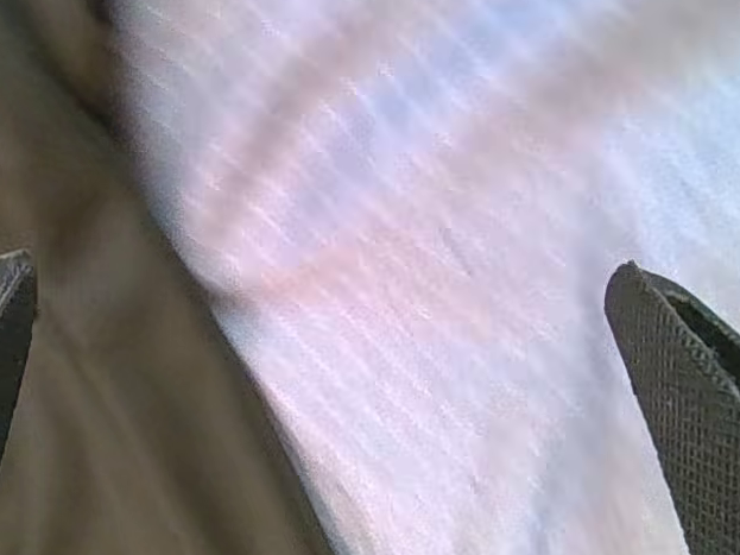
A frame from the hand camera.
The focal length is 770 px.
Along the camera's viewing axis, the spot at column 674, row 26 is 14.2 cm out.
Along the camera's viewing axis, the spot at column 702, row 515 is 9.7 cm out.
Along the camera's viewing axis, the spot at column 370, row 120 is 16.5 cm out.
